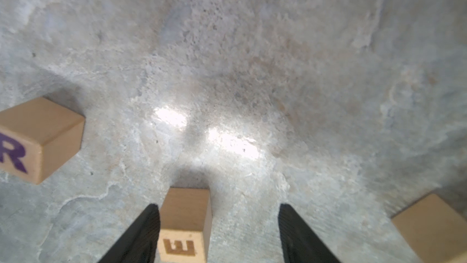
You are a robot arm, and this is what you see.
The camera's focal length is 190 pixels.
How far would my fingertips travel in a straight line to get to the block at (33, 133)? around 10.3 cm
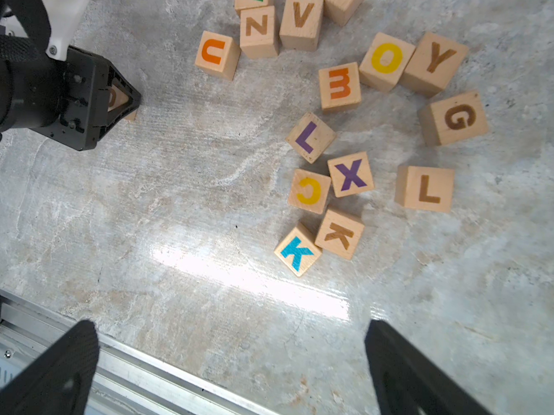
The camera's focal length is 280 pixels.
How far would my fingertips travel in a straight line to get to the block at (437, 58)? around 22.0 cm
